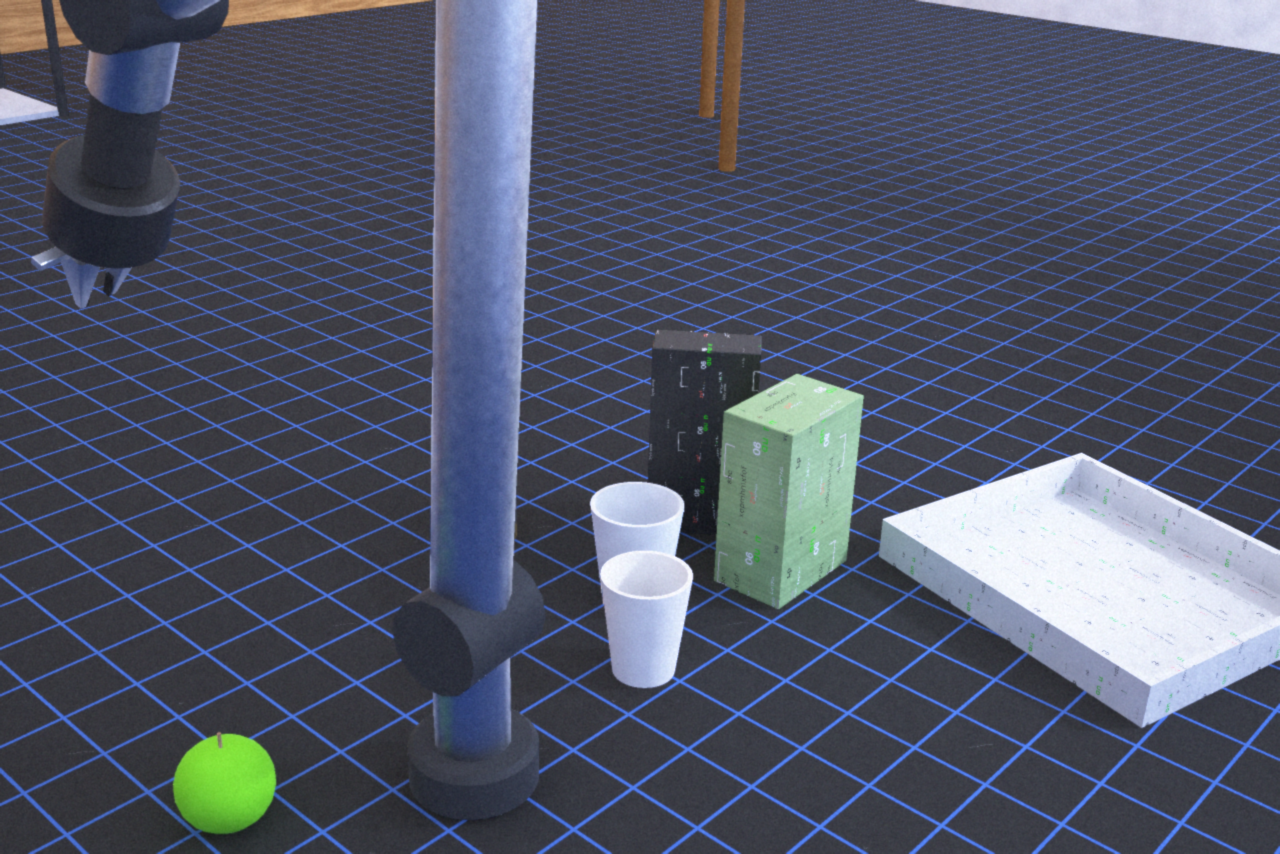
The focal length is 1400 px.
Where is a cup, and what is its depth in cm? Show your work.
Location: (645, 619)
Edges: (647, 551), (647, 687)
Apparent span = 687 - 551 = 136 px
True span ≈ 9.9 cm
Distance = focal length * true span / apparent span = 1400 * 9.9 / 136 = 101.9 cm
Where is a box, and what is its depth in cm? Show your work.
Location: (696, 414)
Edges: (696, 532), (707, 333)
Apparent span = sqrt((707 - 696)^2 + (532 - 333)^2) = 199 px
True span ≈ 17.7 cm
Distance = focal length * true span / apparent span = 1400 * 17.7 / 199 = 124.5 cm
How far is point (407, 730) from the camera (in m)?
0.969
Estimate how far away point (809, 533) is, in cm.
112.2
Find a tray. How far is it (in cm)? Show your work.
Location: (1101, 582)
Edges: (978, 487), (1257, 670)
Apparent span = sqrt((1257 - 978)^2 + (670 - 487)^2) = 334 px
True span ≈ 27.9 cm
Distance = focal length * true span / apparent span = 1400 * 27.9 / 334 = 116.9 cm
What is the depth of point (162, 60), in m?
0.826
